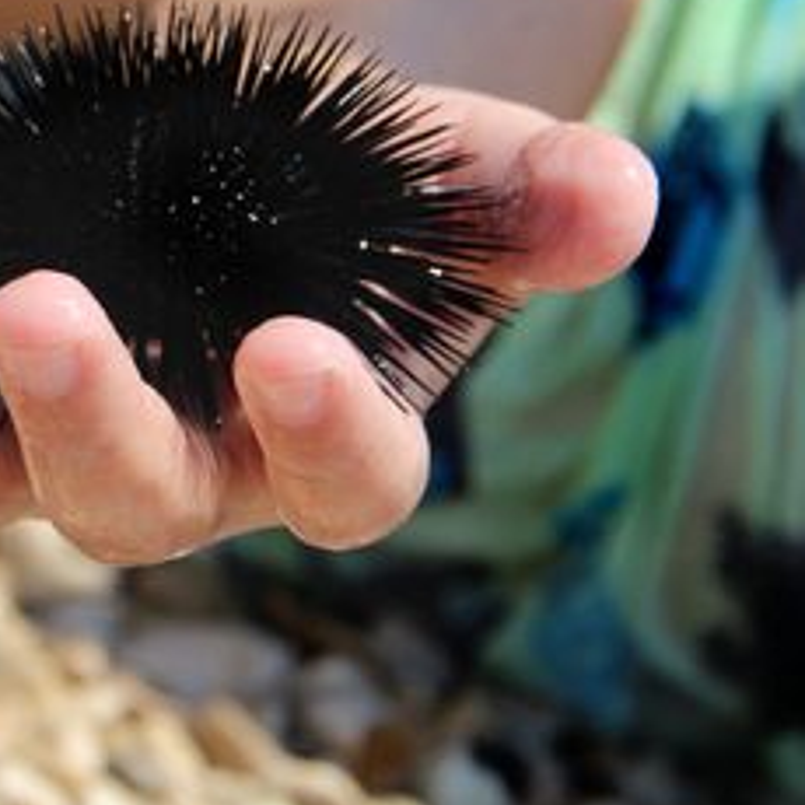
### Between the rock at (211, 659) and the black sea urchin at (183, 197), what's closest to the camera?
The black sea urchin.

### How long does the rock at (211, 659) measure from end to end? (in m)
0.029 meters.

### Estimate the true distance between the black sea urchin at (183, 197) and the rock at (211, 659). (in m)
0.243 meters.

